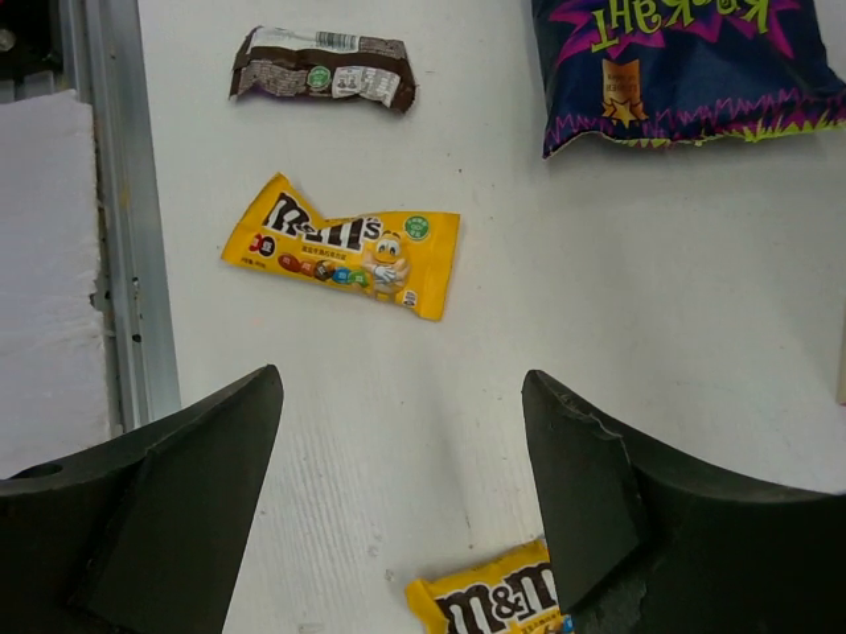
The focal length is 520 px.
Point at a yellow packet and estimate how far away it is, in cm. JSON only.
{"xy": [391, 256], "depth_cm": 31.3}
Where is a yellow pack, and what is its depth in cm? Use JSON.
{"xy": [506, 595], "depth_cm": 25.9}
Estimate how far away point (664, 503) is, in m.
0.064
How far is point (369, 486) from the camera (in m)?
0.300
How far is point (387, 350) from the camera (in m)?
0.319
